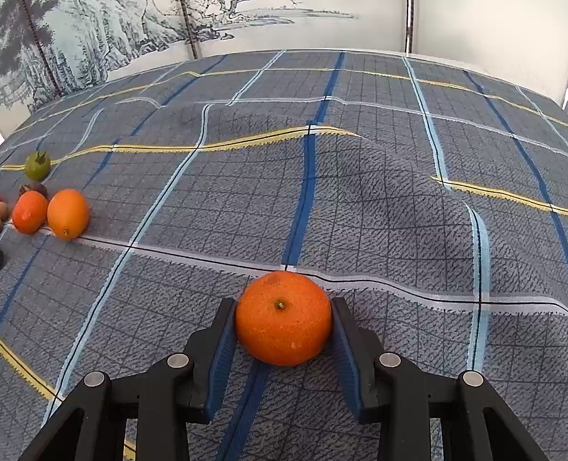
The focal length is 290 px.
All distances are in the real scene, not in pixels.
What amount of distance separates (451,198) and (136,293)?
0.182m

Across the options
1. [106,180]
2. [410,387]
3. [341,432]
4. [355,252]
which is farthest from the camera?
[106,180]

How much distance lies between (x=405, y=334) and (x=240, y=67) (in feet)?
1.400

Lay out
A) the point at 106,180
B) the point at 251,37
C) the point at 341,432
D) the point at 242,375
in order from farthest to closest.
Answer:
the point at 251,37 → the point at 106,180 → the point at 242,375 → the point at 341,432

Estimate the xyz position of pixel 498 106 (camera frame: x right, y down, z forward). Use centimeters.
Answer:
(27.8, -16.0, 26.7)

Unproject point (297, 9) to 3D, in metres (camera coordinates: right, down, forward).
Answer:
(0.031, -0.467, 0.472)

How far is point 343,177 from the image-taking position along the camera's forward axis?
175mm

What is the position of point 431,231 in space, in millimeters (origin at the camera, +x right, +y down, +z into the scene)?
(76, 0, 134)

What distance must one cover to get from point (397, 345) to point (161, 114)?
326 millimetres

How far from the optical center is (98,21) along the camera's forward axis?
18.78 inches

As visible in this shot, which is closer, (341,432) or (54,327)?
(341,432)

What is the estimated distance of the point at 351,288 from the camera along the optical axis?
5.16 inches

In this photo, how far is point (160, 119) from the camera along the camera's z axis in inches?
11.30

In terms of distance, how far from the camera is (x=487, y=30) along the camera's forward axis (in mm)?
387

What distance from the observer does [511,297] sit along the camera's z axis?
0.327 feet

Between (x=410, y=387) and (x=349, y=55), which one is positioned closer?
(x=410, y=387)

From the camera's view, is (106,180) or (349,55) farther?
(349,55)

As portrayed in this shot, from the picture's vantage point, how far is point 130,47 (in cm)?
55.5

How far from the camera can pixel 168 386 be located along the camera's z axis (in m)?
0.063

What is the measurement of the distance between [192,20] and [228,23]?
3.67 inches

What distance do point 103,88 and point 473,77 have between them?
725mm

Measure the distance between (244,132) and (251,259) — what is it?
118mm

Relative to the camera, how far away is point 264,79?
13.18 inches
